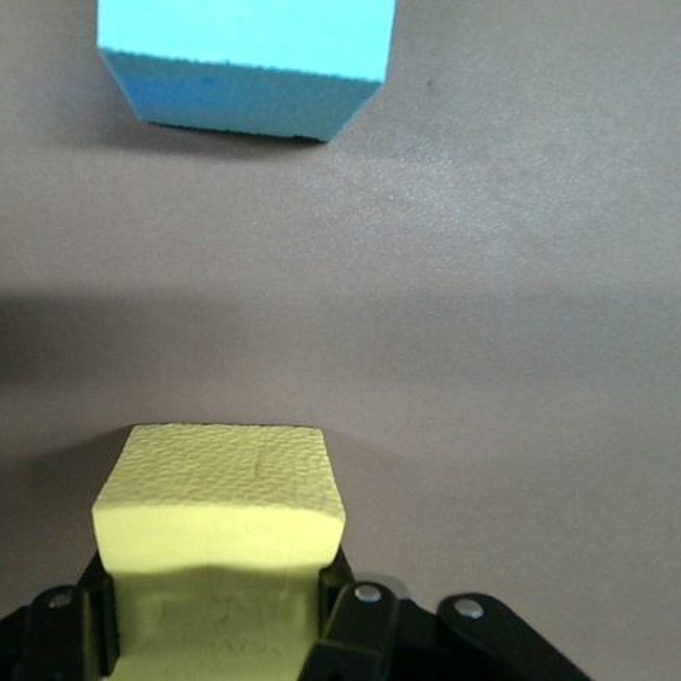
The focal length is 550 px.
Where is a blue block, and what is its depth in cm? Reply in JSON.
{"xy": [264, 67], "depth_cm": 11.0}
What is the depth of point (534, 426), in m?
0.186
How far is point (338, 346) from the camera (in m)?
0.179
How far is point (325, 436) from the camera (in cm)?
18.4
